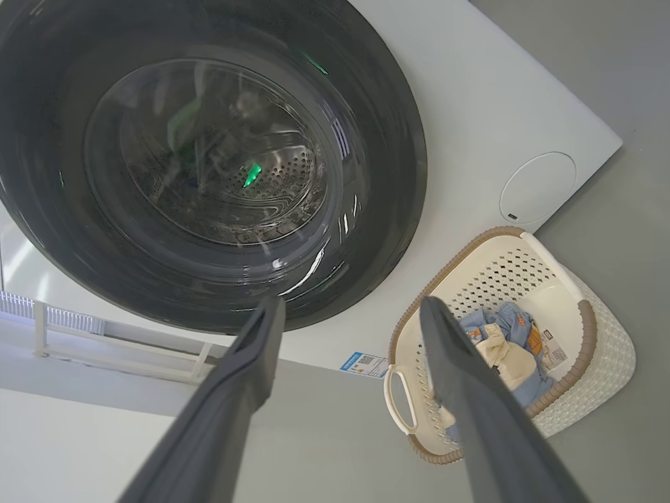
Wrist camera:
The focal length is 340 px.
As seen in the photo, which lies farther from the camera: the spot at pixel x=593, y=96 or the spot at pixel x=470, y=90? Return JSON.
Answer:
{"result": "spot at pixel x=593, y=96"}
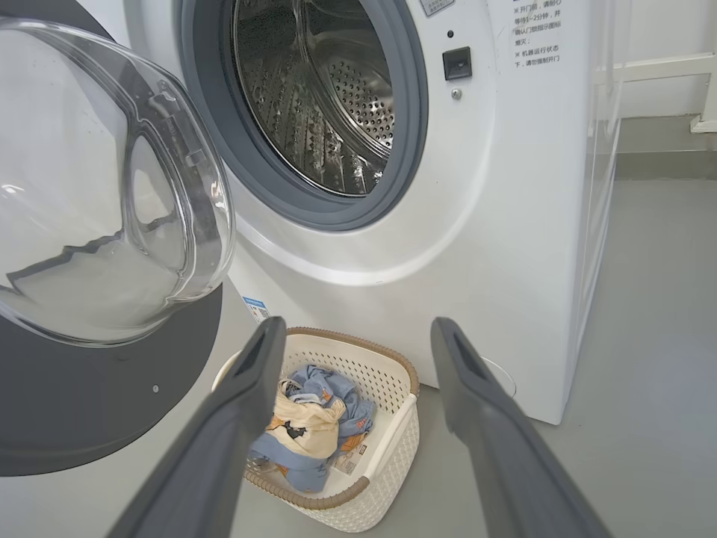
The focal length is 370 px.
As seen in the photo, which lies farther from the camera: the spot at pixel x=390, y=276 or the spot at pixel x=352, y=405? Return JSON.
Answer:
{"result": "spot at pixel x=352, y=405"}
